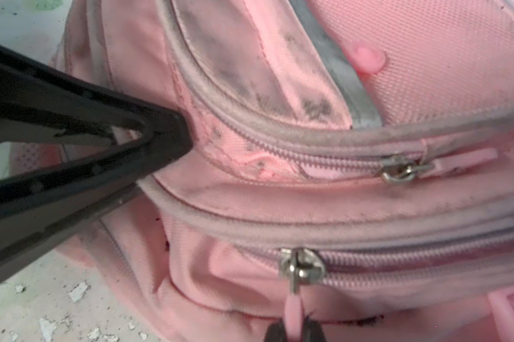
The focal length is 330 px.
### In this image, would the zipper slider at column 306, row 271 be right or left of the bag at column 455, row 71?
left

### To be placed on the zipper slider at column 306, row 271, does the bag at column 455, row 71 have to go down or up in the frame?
down

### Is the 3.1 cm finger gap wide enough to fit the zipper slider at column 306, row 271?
Yes.

